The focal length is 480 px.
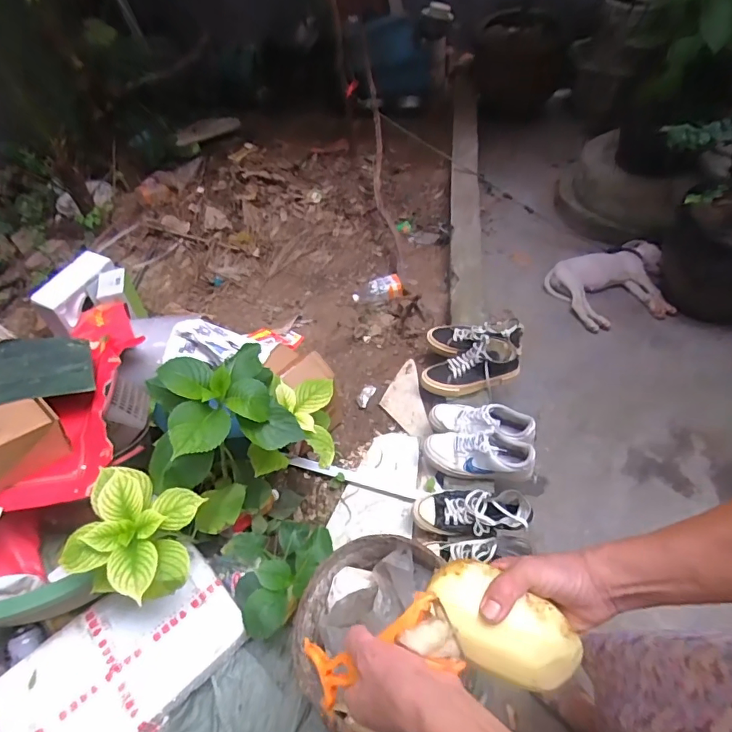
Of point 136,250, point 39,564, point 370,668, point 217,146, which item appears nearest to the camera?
point 370,668

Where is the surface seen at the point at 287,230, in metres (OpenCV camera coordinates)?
(-0.306, -0.526, 1.881)

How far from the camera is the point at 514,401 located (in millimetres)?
1560

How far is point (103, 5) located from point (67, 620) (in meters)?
1.757

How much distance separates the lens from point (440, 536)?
1.098 metres

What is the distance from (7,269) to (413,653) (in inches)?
84.57

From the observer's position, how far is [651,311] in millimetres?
1731

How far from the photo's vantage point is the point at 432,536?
110.8 cm

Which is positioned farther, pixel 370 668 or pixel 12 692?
pixel 12 692

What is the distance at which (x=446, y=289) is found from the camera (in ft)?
5.612

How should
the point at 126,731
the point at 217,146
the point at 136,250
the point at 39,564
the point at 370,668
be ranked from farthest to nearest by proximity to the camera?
the point at 217,146
the point at 136,250
the point at 39,564
the point at 126,731
the point at 370,668

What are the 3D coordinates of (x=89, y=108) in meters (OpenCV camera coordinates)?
(-1.059, -0.986, 1.852)

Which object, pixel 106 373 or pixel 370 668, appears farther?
pixel 106 373

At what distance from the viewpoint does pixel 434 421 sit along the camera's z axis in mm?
1268

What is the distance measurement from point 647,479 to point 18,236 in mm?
2501

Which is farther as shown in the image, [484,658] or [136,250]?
[136,250]

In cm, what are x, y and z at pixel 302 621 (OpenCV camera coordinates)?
(-10.4, 42.0, 79.5)

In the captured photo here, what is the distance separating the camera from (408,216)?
2024 millimetres

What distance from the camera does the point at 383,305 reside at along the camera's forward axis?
1.661 meters

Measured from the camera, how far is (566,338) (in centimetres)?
169.3

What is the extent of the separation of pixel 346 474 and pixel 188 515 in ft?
1.545

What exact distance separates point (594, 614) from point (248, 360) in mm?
752

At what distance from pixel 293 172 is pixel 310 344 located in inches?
36.71
